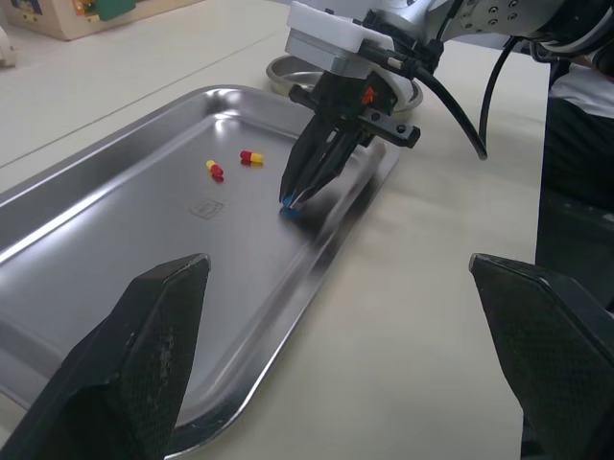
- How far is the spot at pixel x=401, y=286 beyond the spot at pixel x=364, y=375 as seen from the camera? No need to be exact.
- 5 cm.
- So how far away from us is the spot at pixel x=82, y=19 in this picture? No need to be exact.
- 50 cm.
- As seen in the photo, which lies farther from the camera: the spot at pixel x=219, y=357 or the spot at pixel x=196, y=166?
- The spot at pixel x=196, y=166.
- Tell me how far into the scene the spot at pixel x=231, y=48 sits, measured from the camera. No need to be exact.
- 51 cm.
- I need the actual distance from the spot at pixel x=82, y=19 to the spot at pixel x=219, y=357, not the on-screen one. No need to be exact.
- 53 cm.
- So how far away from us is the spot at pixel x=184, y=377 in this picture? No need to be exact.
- 8 cm.
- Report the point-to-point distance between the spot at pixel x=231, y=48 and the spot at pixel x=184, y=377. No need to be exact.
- 52 cm.
